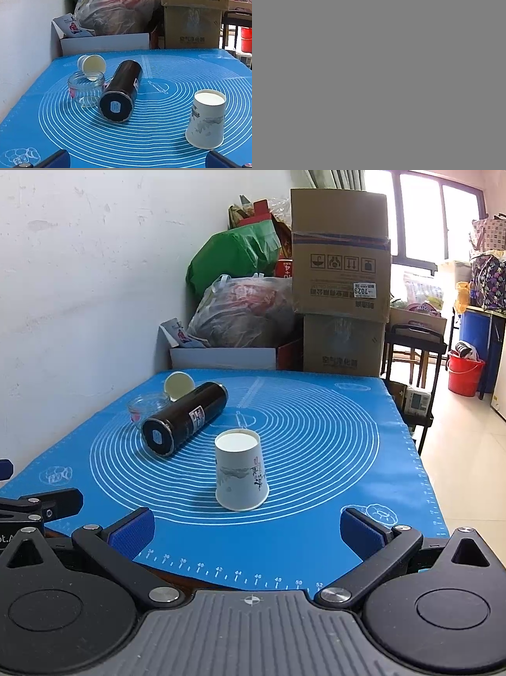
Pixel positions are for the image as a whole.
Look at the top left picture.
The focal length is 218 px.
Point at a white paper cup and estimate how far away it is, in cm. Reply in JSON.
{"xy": [206, 120], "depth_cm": 31.6}
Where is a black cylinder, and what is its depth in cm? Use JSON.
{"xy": [122, 94], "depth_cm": 38.7}
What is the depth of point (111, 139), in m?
0.372
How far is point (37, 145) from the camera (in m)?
0.360
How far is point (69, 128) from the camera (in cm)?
40.3
